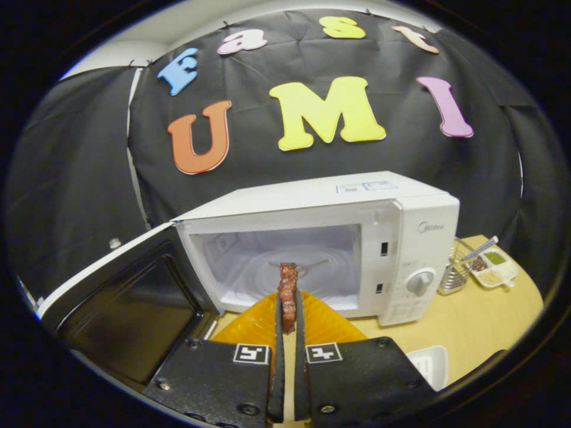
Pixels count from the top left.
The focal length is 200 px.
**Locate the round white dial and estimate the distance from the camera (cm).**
(419, 281), 19.1 cm

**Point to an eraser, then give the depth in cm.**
eraser not visible

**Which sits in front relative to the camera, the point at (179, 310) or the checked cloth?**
no checked cloth in this image

